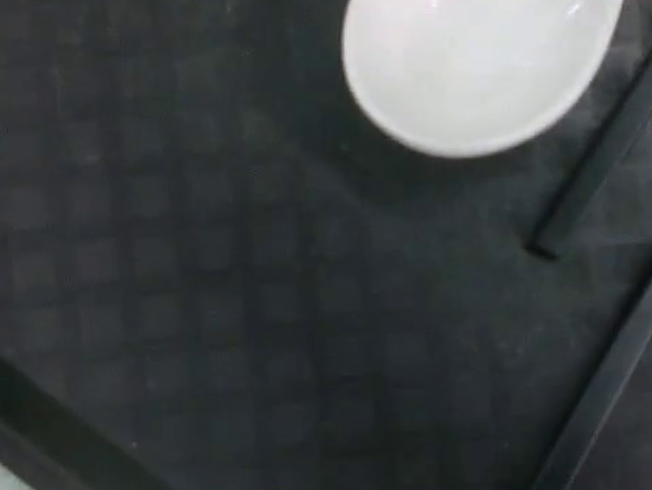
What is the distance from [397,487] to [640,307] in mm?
54

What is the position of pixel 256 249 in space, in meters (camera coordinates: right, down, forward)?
(-0.012, 0.001, 0.227)

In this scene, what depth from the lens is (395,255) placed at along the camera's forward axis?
22.4 cm

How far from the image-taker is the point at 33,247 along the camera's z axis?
0.23m

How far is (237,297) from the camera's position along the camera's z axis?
0.745 ft

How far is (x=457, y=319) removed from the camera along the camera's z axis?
222 millimetres

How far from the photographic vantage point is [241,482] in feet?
0.74

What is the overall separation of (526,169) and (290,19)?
0.05m

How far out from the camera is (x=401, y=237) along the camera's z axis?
0.737ft

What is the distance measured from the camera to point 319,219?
8.91 inches

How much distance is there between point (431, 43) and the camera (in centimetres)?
22.1

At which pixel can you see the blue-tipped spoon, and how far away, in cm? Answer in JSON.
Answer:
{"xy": [492, 33], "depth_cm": 22.0}

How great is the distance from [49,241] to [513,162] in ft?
0.28

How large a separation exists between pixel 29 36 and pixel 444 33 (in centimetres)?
7.5

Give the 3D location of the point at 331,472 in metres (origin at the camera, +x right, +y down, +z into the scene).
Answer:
(0.001, 0.040, 0.223)
